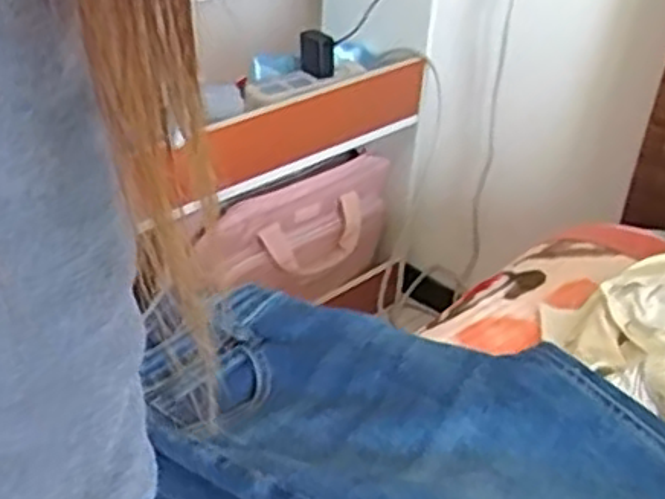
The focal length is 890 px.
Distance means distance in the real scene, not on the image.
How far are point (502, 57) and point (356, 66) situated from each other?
0.227 metres

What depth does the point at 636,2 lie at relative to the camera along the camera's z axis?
3.454 feet

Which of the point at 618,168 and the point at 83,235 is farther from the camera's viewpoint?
the point at 618,168

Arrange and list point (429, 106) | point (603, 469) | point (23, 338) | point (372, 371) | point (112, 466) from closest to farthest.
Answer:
1. point (23, 338)
2. point (112, 466)
3. point (603, 469)
4. point (372, 371)
5. point (429, 106)

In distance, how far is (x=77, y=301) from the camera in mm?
342

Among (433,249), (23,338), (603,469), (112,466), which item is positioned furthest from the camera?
(433,249)

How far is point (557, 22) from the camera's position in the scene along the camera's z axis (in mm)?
1156

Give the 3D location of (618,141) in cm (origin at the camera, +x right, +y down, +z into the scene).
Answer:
(35.6, -13.5, 111.5)

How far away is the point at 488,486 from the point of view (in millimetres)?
534

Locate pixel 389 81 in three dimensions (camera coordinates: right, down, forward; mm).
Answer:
(85, -248, 1321)

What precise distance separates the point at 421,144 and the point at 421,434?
0.819m

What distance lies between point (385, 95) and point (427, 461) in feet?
2.823

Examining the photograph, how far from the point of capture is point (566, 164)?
46.91 inches

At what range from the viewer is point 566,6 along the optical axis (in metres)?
1.138

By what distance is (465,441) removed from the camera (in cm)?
56.8

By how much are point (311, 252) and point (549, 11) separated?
463 millimetres

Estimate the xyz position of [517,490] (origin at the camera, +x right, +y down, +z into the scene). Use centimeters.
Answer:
(11.0, 14.4, 53.1)

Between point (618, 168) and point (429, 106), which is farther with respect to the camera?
point (429, 106)

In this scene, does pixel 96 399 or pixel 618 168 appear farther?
pixel 618 168

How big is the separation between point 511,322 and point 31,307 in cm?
58.4

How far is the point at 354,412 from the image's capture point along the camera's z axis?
59.0cm

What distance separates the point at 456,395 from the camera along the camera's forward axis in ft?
1.924

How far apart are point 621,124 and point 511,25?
0.208 meters
